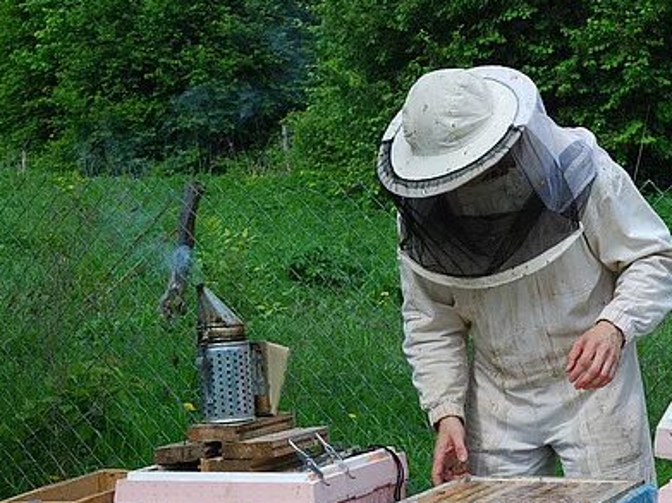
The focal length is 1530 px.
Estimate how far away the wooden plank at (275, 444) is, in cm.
318.9
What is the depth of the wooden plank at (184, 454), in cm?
323.0
